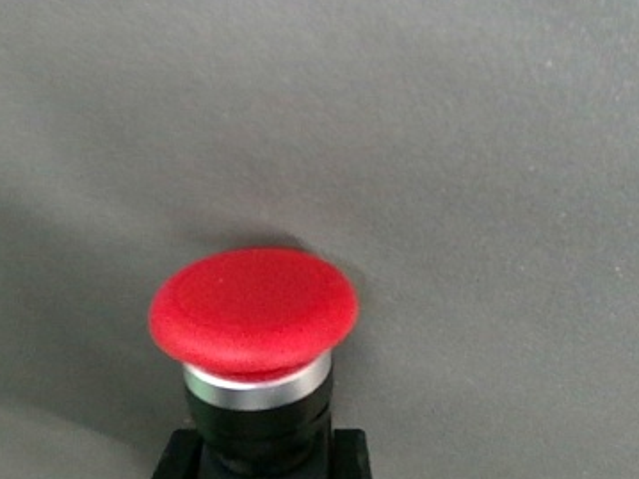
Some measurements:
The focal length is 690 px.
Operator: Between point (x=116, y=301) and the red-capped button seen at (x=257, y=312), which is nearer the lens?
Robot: red-capped button seen at (x=257, y=312)
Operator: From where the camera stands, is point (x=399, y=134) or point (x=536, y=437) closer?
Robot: point (x=399, y=134)
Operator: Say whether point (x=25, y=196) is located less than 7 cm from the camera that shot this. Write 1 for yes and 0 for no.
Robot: 0
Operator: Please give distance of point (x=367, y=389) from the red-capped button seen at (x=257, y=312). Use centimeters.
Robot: 5.3
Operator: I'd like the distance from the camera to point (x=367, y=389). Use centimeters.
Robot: 16.3
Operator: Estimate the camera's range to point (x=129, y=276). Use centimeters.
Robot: 15.2
